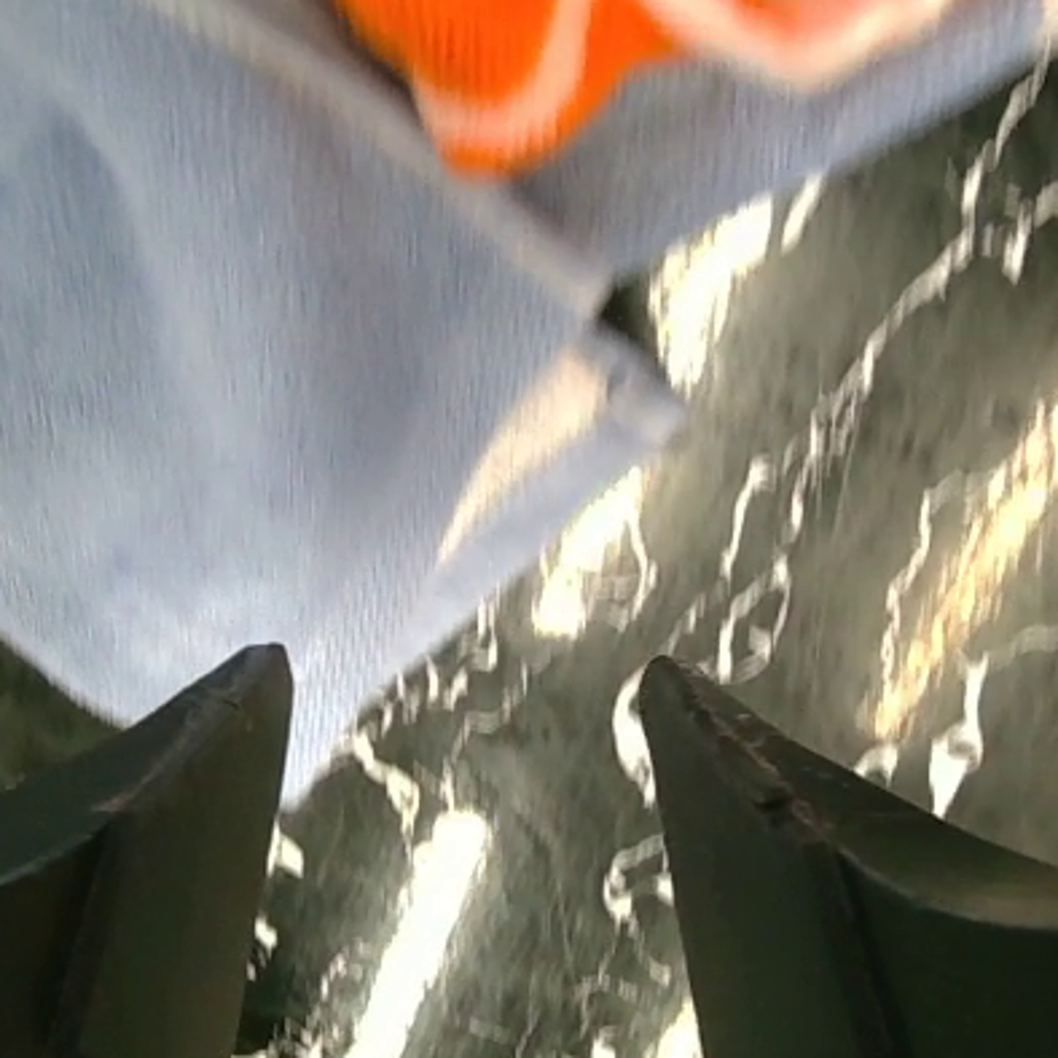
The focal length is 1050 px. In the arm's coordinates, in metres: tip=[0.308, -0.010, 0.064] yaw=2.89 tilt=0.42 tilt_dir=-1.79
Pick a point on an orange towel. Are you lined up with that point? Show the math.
Orange towel: pixel (516, 4)
Spot straight below the gripper: (475, 532)
Gap right in the picture ≈ 0.004 m
Gap up in the picture ≈ 0.086 m
Picture right, in the arm's axes = (cos(yaw), sin(yaw)) = (cos(2.89), sin(2.89)) = (-0.969, 0.249)
Picture up, in the arm's axes = (-sin(yaw), cos(yaw)) = (-0.249, -0.969)
Move = gap right · picture right + gap up · picture up = 0.004 · (-0.969, 0.249) + 0.086 · (-0.249, -0.969) = (-0.025, -0.082) m
New position = tip + move = (0.308, -0.010) + (-0.025, -0.082) = (0.283, -0.092) m
Length of the move = √((-0.025)² + (-0.082)²) = 0.086 m
Lined up (within 0.02 m)? 0.086 ≥ 0.02, so no
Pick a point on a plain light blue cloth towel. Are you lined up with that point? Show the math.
Plain light blue cloth towel: pixel (237, 345)
Spot straight below the gripper: (475, 532)
Gap right in the picture ≈ -0.035 m
Gap up in the picture ≈ 0.043 m
Picture right, in the arm's axes = (cos(yaw), sin(yaw)) = (cos(2.89), sin(2.89)) = (-0.969, 0.249)
Picture up, in the arm's axes = (-sin(yaw), cos(yaw)) = (-0.249, -0.969)
Move = gap right · picture right + gap up · picture up = -0.035 · (-0.969, 0.249) + 0.043 · (-0.249, -0.969) = (0.023, -0.050) m
New position = tip + move = (0.308, -0.010) + (0.023, -0.050) = (0.331, -0.060) m
Length of the move = √(0.023² + (-0.050)²) = 0.055 m
Lined up (within 0.02 m)? 0.055 ≥ 0.02, so no
